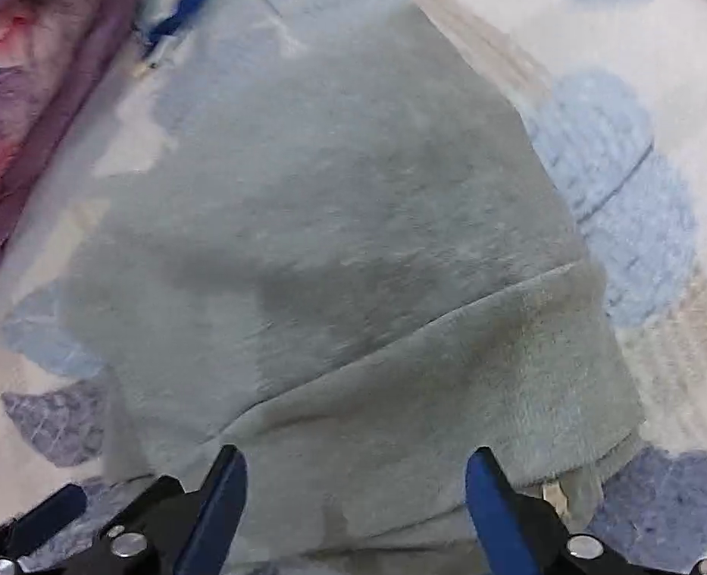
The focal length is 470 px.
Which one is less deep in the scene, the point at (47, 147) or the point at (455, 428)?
The point at (455, 428)
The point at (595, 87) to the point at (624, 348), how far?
144 millimetres
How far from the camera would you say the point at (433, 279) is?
205 millimetres
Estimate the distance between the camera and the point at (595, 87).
220 millimetres
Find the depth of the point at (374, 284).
212 millimetres
